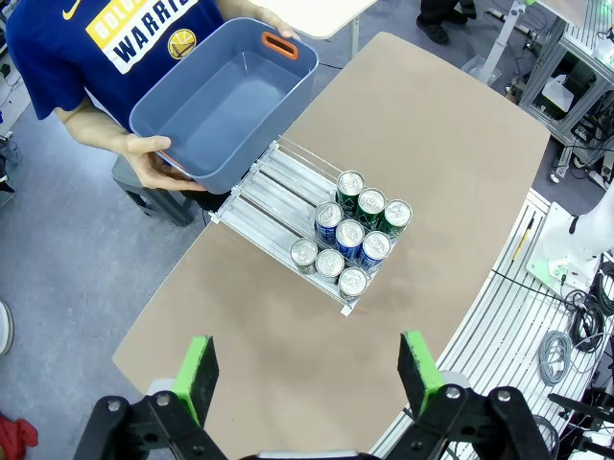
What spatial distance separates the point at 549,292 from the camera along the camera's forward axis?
0.810 meters

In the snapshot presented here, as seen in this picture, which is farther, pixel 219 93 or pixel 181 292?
pixel 181 292

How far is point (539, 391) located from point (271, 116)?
3.144ft

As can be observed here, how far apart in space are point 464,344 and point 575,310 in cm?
38.3

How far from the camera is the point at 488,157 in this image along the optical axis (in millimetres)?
786

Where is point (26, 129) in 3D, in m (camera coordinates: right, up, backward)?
(-2.345, 0.860, -2.089)

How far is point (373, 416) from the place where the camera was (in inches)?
25.60

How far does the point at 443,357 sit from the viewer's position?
0.789 metres

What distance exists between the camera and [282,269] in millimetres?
748

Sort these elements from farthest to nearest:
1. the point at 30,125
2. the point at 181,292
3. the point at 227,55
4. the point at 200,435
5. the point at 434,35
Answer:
the point at 30,125, the point at 434,35, the point at 181,292, the point at 227,55, the point at 200,435

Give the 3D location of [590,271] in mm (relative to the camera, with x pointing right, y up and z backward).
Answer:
(786, -108, -729)

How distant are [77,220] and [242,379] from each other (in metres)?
1.755

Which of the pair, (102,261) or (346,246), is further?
(102,261)

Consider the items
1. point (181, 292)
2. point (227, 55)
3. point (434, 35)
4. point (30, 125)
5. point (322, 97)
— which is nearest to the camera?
point (227, 55)

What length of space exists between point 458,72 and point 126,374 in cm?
120.3

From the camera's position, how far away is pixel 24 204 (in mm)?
1881

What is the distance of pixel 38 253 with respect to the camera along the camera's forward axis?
1.765m

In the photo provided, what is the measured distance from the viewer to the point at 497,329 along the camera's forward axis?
0.798 metres

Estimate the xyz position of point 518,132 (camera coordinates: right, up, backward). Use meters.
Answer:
(0.579, 0.277, -0.802)

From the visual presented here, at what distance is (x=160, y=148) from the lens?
0.450m

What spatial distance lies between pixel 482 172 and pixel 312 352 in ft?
1.928

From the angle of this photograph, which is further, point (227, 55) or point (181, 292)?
point (181, 292)

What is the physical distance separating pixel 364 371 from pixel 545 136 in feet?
2.641
